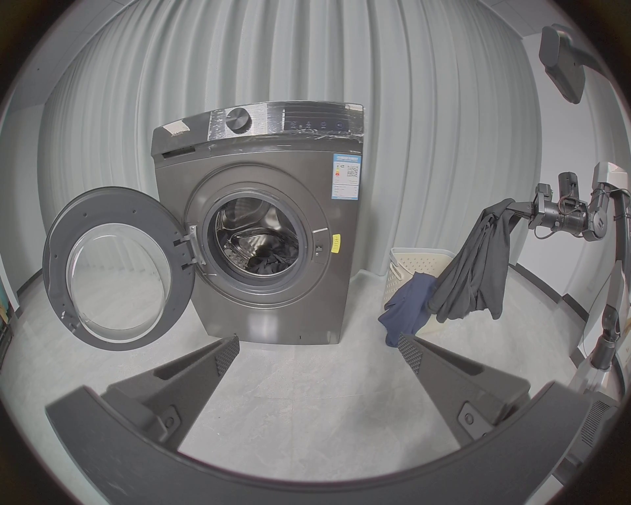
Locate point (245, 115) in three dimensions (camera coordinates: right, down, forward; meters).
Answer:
(-0.160, -0.311, 0.307)

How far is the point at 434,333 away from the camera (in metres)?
0.700

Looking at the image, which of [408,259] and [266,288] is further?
[408,259]

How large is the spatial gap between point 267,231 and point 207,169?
408 millimetres

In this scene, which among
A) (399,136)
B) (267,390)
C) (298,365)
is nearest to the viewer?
(267,390)

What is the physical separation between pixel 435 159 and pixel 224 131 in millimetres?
1182

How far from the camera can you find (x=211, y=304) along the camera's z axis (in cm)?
56.5

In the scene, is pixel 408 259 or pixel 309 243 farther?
pixel 408 259

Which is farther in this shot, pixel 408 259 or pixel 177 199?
pixel 408 259

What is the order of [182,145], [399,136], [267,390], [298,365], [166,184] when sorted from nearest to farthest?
[182,145], [166,184], [267,390], [298,365], [399,136]

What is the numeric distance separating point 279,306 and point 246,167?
0.442 metres

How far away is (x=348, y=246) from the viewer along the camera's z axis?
0.472 metres

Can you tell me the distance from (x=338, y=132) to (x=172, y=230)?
0.490 m

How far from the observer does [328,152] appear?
14.30 inches

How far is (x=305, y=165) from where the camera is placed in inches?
14.81

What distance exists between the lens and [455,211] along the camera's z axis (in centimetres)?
100.3

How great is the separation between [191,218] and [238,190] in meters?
0.182

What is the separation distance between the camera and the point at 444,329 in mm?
714

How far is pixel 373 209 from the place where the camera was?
103.7cm

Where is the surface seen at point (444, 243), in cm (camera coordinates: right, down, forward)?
(99.3, -6.3, 112.3)

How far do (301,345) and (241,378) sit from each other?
11.04 inches

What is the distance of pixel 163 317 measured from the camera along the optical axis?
38.8cm

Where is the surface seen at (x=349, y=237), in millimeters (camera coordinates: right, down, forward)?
(94, -39, 461)
